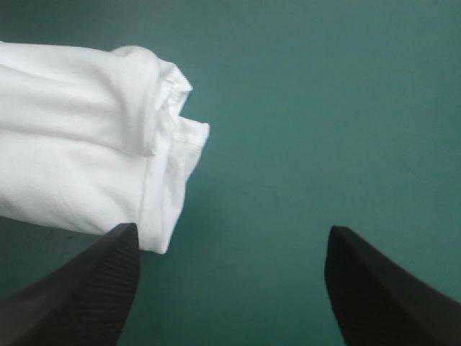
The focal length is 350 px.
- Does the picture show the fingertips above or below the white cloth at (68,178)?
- below
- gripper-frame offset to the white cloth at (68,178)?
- 0.105 meters to the left / 0.021 meters down / 0.105 meters forward
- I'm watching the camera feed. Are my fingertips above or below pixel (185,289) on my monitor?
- above
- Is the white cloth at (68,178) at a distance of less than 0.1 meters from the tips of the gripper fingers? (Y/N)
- N
